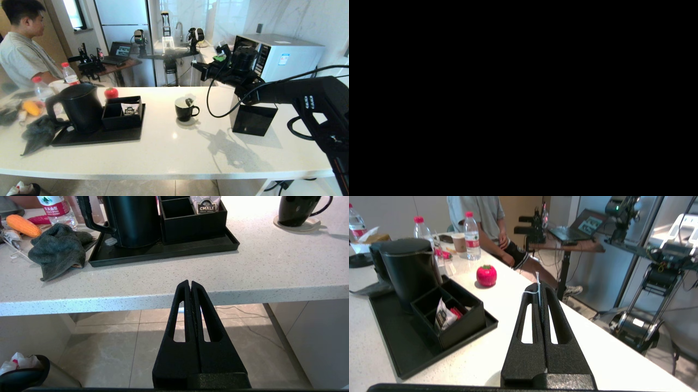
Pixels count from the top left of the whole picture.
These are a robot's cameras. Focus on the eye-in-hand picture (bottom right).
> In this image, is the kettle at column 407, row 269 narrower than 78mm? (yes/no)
no
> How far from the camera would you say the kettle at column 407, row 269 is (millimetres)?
About 433mm.
